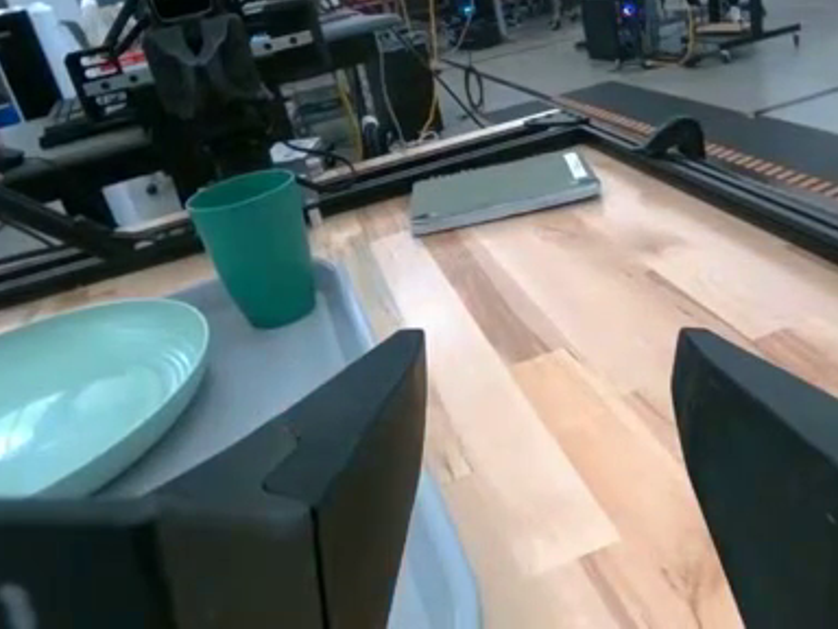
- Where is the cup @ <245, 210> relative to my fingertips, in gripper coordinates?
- left: 177 mm, down: 98 mm, forward: 369 mm
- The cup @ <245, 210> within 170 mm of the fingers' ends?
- no
